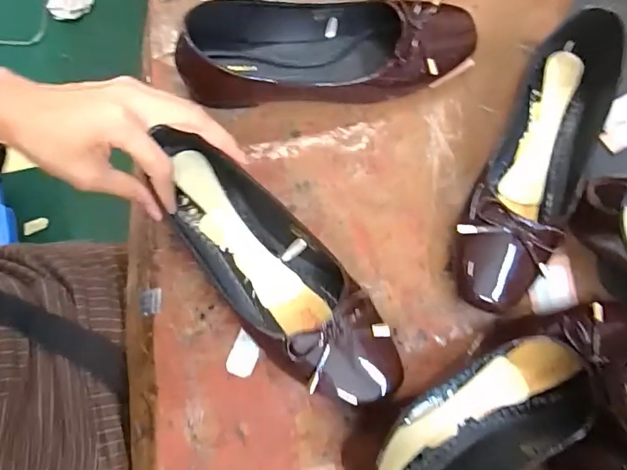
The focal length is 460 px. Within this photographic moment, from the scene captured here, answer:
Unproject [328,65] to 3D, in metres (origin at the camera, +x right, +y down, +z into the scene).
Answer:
(0.013, -0.152, 0.411)

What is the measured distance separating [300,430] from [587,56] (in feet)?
1.330

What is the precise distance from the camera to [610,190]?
35.0cm

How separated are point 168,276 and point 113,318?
0.332 feet

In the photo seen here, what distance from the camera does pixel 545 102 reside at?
41.5 centimetres

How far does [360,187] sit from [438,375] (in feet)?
0.552

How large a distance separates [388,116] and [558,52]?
6.46 inches

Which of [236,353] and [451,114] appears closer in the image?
[236,353]

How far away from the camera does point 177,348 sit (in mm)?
353

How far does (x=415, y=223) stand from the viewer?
0.394m

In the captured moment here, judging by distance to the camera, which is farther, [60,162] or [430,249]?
[430,249]

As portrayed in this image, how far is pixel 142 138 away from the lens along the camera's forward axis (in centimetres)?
28.9

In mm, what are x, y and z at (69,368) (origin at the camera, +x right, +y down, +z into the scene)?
(-202, 110, 369)

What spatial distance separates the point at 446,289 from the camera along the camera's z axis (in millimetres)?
381

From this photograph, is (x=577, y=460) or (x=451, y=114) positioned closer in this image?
(x=577, y=460)

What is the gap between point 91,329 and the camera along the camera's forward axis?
0.407m

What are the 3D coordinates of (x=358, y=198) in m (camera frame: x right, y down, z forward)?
(0.039, -0.031, 0.398)

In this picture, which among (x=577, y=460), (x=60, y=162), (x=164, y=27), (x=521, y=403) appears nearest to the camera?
(x=60, y=162)

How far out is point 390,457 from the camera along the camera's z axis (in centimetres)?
33.8

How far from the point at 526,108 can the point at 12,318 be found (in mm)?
479

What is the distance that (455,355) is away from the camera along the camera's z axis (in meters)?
0.364

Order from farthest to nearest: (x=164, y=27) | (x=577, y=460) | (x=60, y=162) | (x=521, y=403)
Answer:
(x=164, y=27) > (x=521, y=403) > (x=577, y=460) > (x=60, y=162)

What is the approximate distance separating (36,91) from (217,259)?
16.8cm
